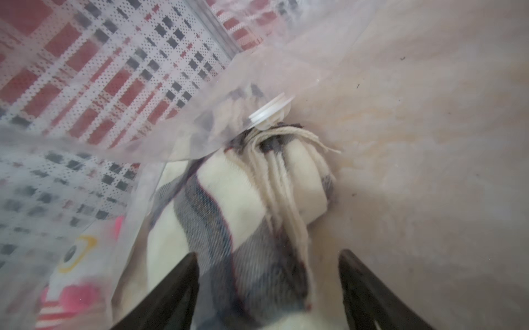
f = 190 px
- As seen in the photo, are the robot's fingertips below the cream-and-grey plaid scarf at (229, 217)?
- Yes.
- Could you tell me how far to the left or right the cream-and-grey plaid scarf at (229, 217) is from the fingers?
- That's 27 mm left.
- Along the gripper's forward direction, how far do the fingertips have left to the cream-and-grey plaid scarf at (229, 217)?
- About 41 mm.
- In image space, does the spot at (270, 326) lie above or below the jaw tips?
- The spot at (270, 326) appears below the jaw tips in the picture.
